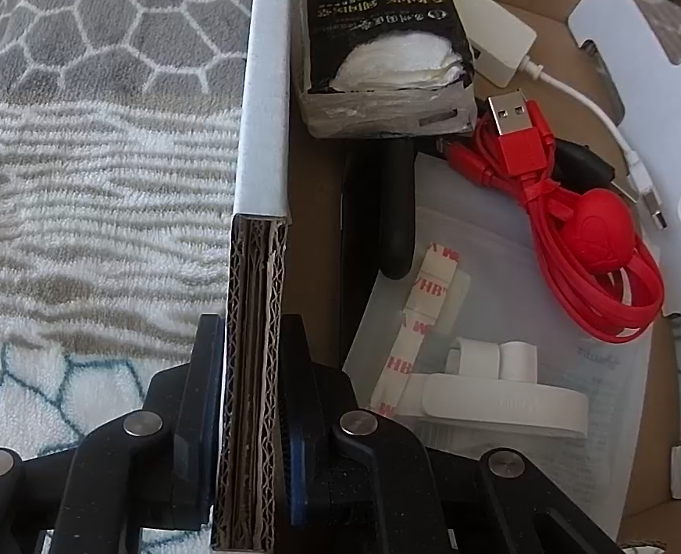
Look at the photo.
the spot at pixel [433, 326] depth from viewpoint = 134 mm.
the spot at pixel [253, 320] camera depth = 83 mm.
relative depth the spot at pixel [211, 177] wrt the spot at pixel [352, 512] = 76 mm.
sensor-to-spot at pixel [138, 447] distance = 70 mm.
